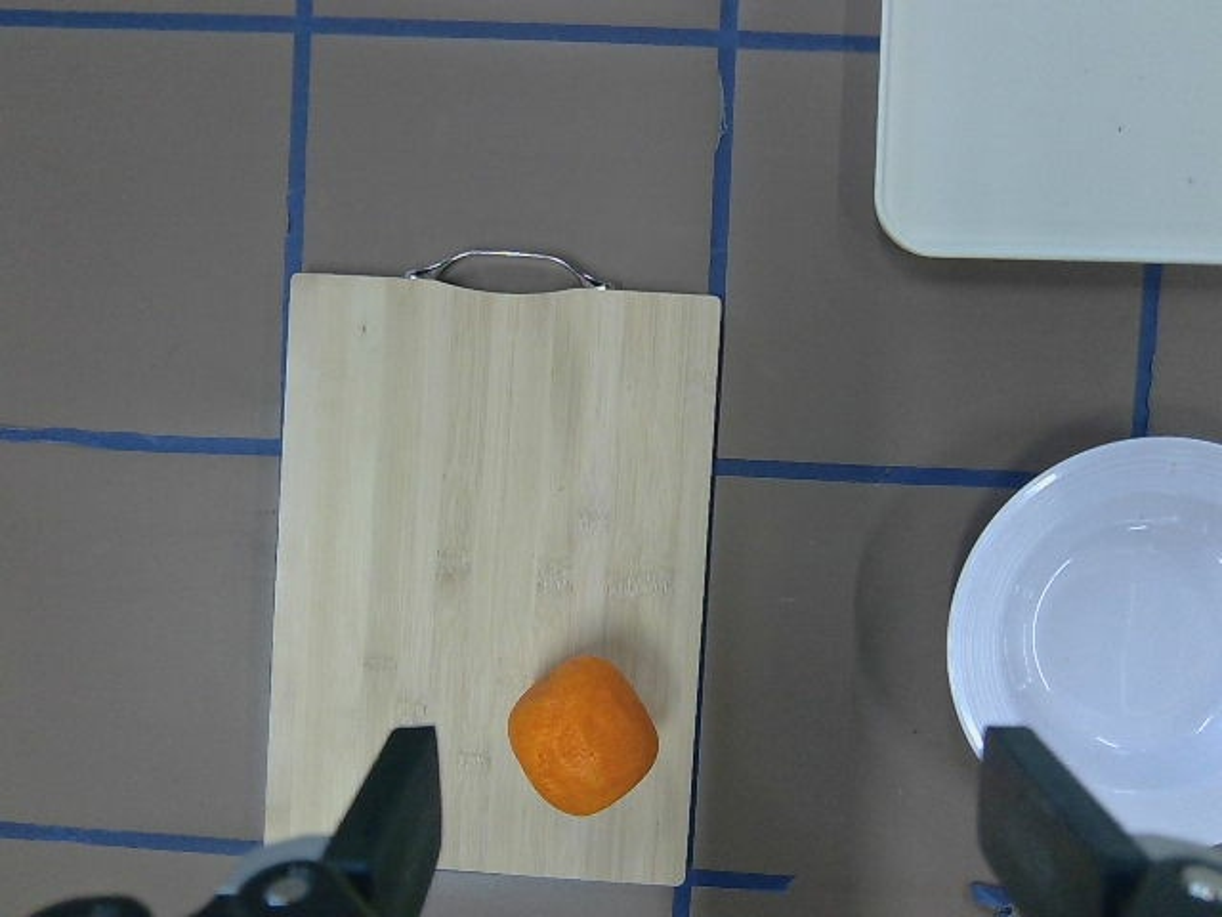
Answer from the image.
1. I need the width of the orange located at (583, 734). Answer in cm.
About 6.6 cm across.
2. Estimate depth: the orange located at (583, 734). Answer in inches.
I'd estimate 16.8 in.
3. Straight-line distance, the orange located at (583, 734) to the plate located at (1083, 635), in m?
That's roughly 0.286 m.
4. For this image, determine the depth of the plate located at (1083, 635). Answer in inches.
About 19.4 in.
